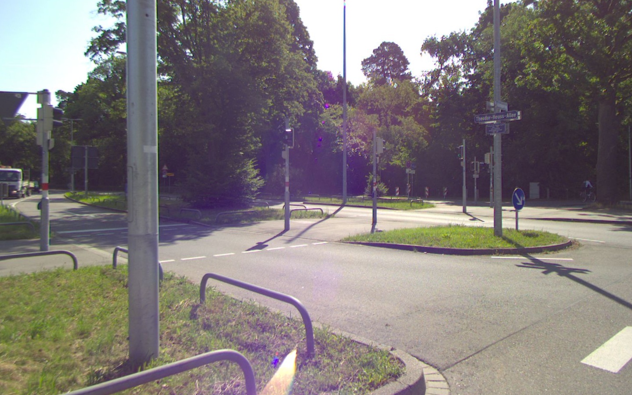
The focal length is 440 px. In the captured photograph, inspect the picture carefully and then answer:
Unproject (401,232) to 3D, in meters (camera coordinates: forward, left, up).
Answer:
(11.99, -2.32, -0.92)

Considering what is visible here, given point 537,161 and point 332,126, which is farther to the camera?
point 332,126

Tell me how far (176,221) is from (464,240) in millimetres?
11380

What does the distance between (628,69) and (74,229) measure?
24933 millimetres

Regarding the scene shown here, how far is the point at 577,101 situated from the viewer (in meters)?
35.2

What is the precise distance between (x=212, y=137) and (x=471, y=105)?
38493 mm

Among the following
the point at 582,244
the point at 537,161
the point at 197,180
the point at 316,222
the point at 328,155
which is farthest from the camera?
the point at 328,155

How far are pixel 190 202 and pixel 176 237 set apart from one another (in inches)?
441

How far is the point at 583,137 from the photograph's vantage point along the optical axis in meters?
35.6

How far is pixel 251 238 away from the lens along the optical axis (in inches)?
473

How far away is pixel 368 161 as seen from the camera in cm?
5371

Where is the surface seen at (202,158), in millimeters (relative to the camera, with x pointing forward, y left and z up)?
(22653, 5948, 1970)

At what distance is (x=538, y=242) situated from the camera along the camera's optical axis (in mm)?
9841

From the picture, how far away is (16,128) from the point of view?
67281 millimetres

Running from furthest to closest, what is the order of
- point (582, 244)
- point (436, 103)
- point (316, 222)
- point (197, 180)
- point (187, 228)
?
point (436, 103) > point (197, 180) > point (316, 222) > point (187, 228) > point (582, 244)

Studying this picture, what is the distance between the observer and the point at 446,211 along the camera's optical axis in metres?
21.2

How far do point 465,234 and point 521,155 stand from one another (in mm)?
29943

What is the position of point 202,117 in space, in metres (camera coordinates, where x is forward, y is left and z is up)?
(22.28, 5.85, 3.98)

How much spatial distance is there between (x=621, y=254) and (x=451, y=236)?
3.39 metres

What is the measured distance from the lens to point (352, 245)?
1055 cm

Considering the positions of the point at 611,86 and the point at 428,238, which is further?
the point at 611,86

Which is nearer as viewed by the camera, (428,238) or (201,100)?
(428,238)

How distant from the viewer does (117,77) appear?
23.4 metres
